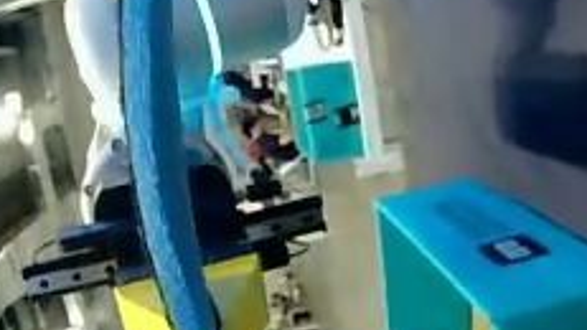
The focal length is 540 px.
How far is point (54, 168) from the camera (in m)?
7.872
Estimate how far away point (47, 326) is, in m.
7.753
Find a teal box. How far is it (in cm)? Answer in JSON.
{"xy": [323, 107], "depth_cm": 150.3}
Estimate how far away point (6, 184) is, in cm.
722.0
